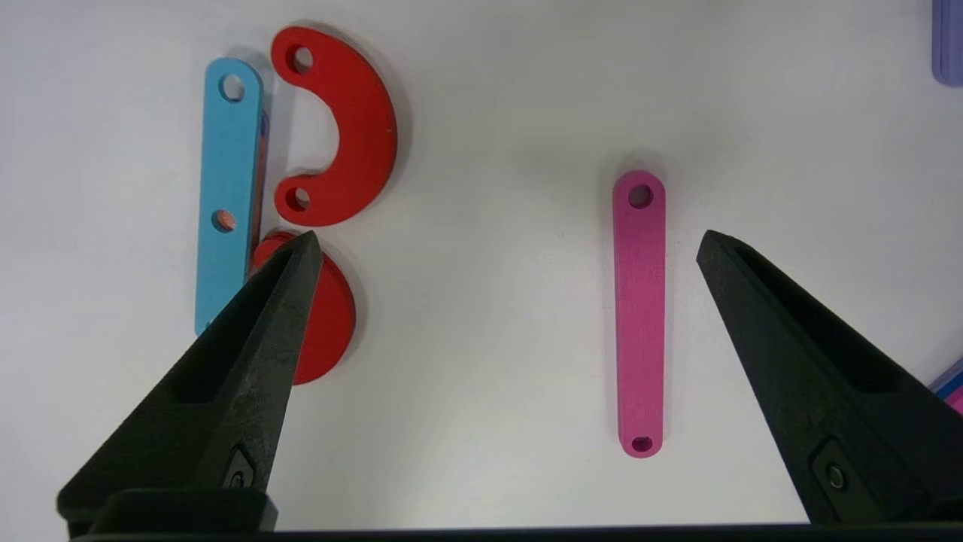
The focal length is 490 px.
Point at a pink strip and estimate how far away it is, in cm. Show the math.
Position in the image: (639, 312)
Edges: (614, 314), (666, 313)
Size in the image = sqrt((666 - 614)^2 + (314 - 313)^2) = 52 px
Physical size: about 2.0 cm
Depth = focal length * physical size / size in the image = 490 * 2.0 / 52 = 18.8 cm
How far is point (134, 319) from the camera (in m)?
0.222
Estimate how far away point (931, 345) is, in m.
0.192
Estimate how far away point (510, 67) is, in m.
0.171
